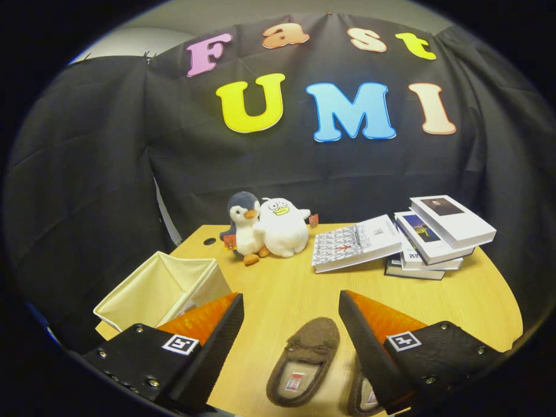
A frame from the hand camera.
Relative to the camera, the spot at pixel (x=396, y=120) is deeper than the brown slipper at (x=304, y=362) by 0.41 meters.
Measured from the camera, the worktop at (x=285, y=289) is 0.46 meters away.
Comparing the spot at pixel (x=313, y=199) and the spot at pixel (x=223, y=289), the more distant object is the spot at pixel (x=313, y=199).
